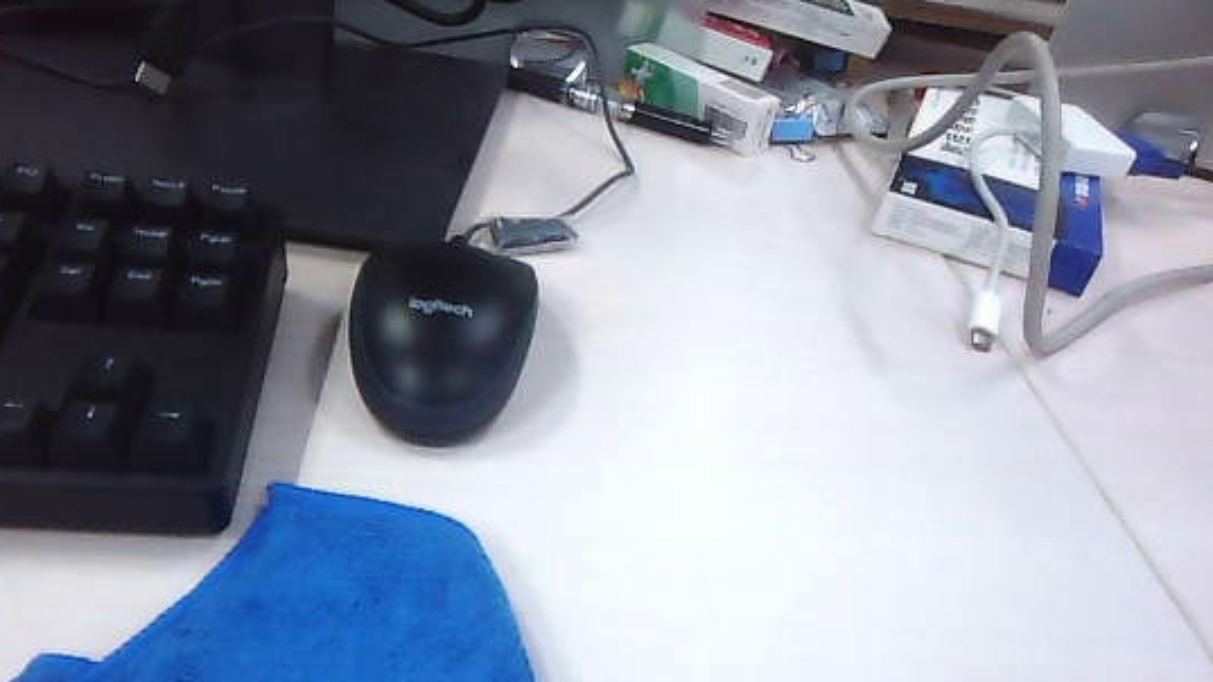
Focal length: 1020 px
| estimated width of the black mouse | 2.2 inches |
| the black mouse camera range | 12.6 inches |
